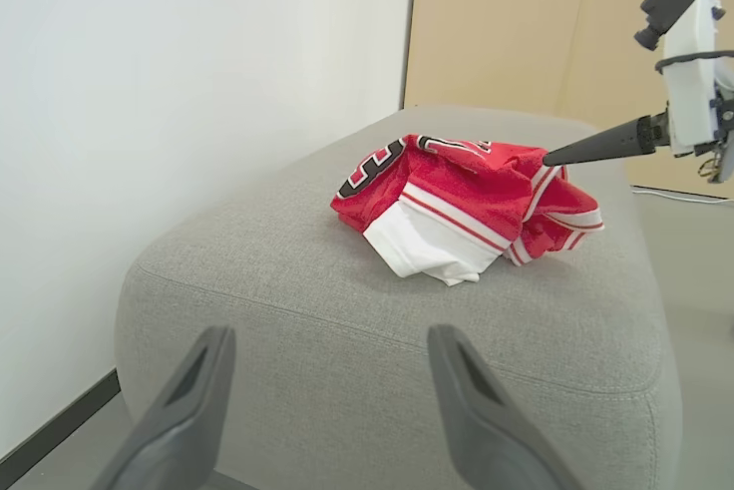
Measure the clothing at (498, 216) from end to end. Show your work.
Physical span ~ 22.8 cm
Endpoints: (333, 199), (601, 227)
Span in pixels = sqrt((601 - 333)**2 + (227 - 199)**2) = 269 px
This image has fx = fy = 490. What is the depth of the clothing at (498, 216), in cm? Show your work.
Distance = focal length * physical span / span in pixels = 490 * 22.8 / 269 = 41.5 cm
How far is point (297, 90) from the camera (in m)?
1.07
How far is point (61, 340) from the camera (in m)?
0.65
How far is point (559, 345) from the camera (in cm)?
36.1
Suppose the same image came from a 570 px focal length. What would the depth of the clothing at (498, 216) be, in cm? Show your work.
Distance = focal length * physical span / span in pixels = 570 * 22.8 / 269 = 48.3 cm
